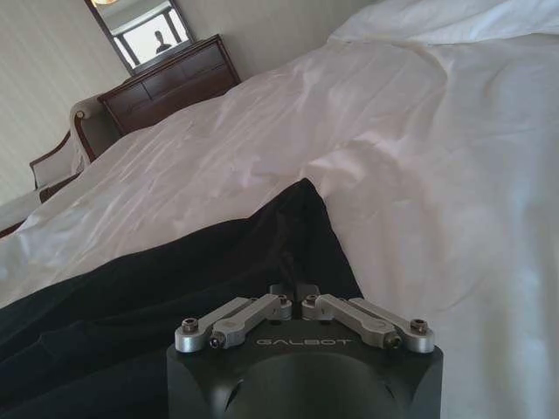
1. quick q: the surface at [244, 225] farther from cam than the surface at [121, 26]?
No.
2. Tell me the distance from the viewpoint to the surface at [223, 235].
About 370 mm.
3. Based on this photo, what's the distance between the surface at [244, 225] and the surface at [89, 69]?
About 3538 mm.
